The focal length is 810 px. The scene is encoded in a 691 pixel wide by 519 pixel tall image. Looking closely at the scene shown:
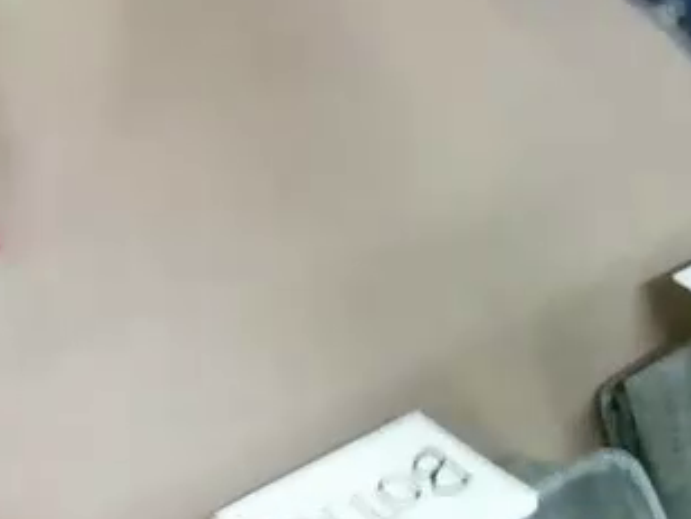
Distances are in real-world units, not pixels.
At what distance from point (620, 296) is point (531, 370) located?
0.094 meters

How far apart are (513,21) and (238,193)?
22.5 centimetres

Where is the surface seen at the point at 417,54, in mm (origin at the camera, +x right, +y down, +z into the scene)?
(40, -121, 466)

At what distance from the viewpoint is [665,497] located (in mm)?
454

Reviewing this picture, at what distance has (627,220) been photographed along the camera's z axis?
524 millimetres

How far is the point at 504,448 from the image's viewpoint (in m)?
0.448

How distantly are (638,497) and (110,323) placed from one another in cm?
28.3

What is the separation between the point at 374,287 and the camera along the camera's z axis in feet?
1.406

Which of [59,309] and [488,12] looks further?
[488,12]

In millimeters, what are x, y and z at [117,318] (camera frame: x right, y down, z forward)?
(-106, 25, 367)

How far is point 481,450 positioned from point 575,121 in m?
0.225

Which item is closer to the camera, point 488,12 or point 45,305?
point 45,305

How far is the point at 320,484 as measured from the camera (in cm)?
36.6

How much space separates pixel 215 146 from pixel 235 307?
0.081 m

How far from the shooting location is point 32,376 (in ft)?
1.140

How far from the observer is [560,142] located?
0.506 m

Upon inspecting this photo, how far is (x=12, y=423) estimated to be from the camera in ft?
1.120

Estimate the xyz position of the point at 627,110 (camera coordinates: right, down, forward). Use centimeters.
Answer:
(19.6, -10.9, 54.4)

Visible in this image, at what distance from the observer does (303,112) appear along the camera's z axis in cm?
42.6

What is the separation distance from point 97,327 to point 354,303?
13.3cm
